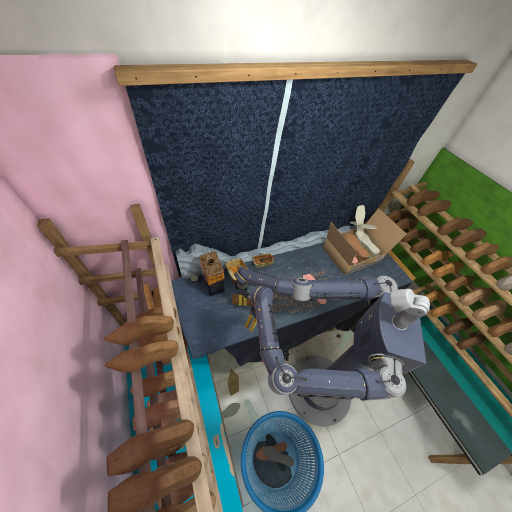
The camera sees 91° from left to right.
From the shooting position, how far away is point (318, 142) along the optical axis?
4.478 ft

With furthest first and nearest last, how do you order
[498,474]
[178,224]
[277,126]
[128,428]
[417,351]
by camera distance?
[498,474] > [128,428] > [178,224] > [277,126] > [417,351]

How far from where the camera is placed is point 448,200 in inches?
73.08

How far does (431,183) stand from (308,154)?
3.913 feet

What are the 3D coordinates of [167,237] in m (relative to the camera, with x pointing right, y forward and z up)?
(-0.532, 1.511, 0.111)

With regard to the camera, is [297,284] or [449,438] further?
[449,438]

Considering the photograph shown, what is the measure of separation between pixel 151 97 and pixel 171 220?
2.078 feet

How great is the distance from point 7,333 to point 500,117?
2572 mm

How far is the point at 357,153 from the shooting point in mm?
1539

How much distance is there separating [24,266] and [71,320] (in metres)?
0.378

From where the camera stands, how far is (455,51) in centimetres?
126.8

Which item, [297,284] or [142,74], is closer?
[142,74]

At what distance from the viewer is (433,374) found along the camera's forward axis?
182.4cm

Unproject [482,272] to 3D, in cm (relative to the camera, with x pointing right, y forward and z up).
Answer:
(133.5, 148.2, -9.7)

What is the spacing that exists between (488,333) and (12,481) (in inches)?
87.95

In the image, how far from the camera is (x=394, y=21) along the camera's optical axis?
1058 mm

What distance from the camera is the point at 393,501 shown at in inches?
69.58

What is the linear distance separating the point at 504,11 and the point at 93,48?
71.69 inches

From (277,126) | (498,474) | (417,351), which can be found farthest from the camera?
(498,474)

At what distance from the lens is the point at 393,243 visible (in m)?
1.856

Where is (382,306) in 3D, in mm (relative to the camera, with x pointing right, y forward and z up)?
(582, 1157, -232)

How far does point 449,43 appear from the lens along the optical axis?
4.013 ft

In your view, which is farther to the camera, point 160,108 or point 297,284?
point 297,284
